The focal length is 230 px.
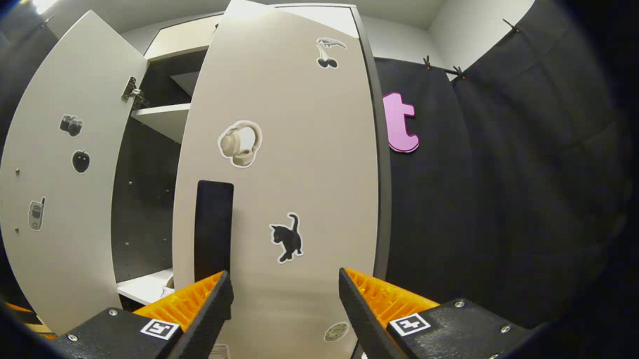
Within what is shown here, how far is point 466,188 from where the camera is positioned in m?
0.760

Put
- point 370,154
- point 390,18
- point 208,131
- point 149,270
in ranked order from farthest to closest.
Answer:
point 390,18 → point 149,270 → point 370,154 → point 208,131

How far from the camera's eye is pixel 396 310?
0.094 m

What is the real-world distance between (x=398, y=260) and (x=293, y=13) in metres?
0.903

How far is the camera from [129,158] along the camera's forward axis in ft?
1.194

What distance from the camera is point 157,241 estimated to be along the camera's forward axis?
0.482m

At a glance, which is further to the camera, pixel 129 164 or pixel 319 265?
pixel 129 164

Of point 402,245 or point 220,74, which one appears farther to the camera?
point 402,245

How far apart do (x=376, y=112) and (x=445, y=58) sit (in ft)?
5.789

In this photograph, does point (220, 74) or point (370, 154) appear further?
point (370, 154)

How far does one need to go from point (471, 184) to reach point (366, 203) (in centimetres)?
72.5

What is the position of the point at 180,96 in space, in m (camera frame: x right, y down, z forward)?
(-0.404, -0.282, 0.530)

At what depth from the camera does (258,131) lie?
0.853 feet

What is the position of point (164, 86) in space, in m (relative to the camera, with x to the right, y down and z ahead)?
(-0.399, -0.277, 0.440)

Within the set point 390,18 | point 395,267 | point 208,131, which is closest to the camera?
point 208,131

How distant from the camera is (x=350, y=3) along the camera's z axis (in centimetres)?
132.4

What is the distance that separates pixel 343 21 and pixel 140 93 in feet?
1.608

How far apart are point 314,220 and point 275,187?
6.7 cm

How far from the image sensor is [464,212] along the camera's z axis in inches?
29.16

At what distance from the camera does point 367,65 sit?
0.340m

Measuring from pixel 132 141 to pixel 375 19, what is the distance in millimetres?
2120

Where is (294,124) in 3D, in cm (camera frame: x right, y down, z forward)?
(-3.0, -8.0, 27.9)

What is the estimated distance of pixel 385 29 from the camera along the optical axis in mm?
1460
